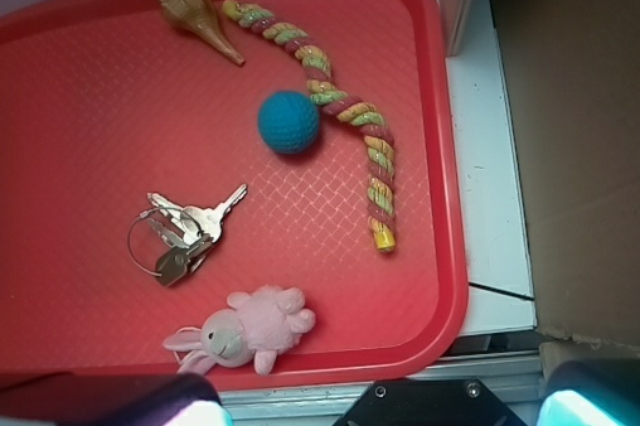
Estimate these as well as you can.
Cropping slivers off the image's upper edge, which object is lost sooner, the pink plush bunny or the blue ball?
the blue ball
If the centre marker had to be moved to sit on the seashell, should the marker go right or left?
left
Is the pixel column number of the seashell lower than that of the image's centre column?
yes
